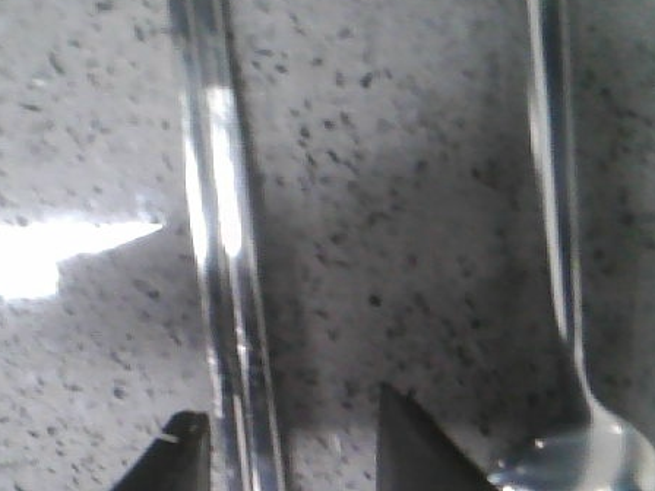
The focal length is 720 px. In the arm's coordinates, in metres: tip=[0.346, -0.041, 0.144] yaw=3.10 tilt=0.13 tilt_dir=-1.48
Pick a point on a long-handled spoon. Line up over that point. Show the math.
Long-handled spoon: pixel (568, 284)
Going straight down, the gripper lands at: (304, 389)
Error right in the image ≈ 0.051 m
Error up in the image ≈ 0.021 m
Image right, in the arm's axes = (cos(yaw), sin(yaw)) = (cos(3.10), sin(3.10)) = (-0.999, 0.042)
Image up, in the arm's axes = (-sin(yaw), cos(yaw)) = (-0.042, -0.999)
Move = error right × image right + error up × image up = 0.051 × (-0.999, 0.042) + 0.021 × (-0.042, -0.999) = (-0.052, -0.019) m
Target = tip + move = (0.346, -0.041) + (-0.052, -0.019) = (0.294, -0.060) m
Distance to move = √((-0.052)² + (-0.019)²) = 0.055 m
Lined up to begin with (within 0.02 m)? 0.055 ≥ 0.02, so no
